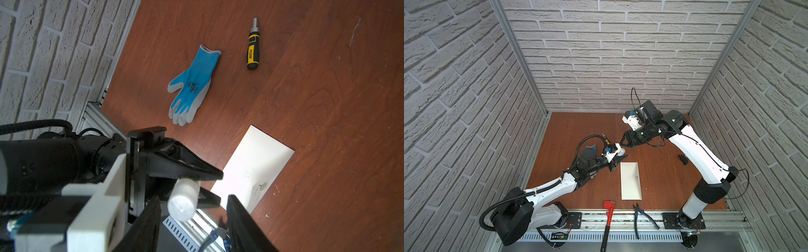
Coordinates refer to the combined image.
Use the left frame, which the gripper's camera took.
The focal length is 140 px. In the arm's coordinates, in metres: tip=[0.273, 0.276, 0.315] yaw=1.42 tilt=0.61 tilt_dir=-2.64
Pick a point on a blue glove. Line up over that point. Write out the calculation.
Blue glove: pixel (192, 85)
Spot straight below the gripper: (213, 175)
Gap right in the image: about -0.127 m
Gap up in the image: about 0.156 m
Image right, in the arm's axes = (cos(yaw), sin(yaw)) = (cos(1.42), sin(1.42)) = (0.150, 0.989)
Image up, in the arm's axes = (-sin(yaw), cos(yaw)) = (-0.989, 0.150)
Move = gap right * image right + gap up * image up = -0.127 * (0.150, 0.989) + 0.156 * (-0.989, 0.150) = (-0.173, -0.102) m
New position = tip + move = (0.273, 0.276) + (-0.173, -0.102) = (0.100, 0.174) m
Length of the move = sqrt((-0.173)^2 + (-0.102)^2) = 0.201 m
Lined up already (within 0.02 m)? 0.201 >= 0.02, so no
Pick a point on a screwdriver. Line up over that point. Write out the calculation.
Screwdriver: pixel (253, 50)
Spot straight below the gripper: (213, 175)
Gap right in the image: about 0.041 m
Gap up in the image: about 0.215 m
Image right, in the arm's axes = (cos(yaw), sin(yaw)) = (cos(1.42), sin(1.42)) = (0.150, 0.989)
Image up, in the arm's axes = (-sin(yaw), cos(yaw)) = (-0.989, 0.150)
Move = gap right * image right + gap up * image up = 0.041 * (0.150, 0.989) + 0.215 * (-0.989, 0.150) = (-0.206, 0.073) m
New position = tip + move = (0.273, 0.276) + (-0.206, 0.073) = (0.067, 0.349) m
Length of the move = sqrt((-0.206)^2 + 0.073^2) = 0.219 m
Lined up already (within 0.02 m)? 0.219 >= 0.02, so no
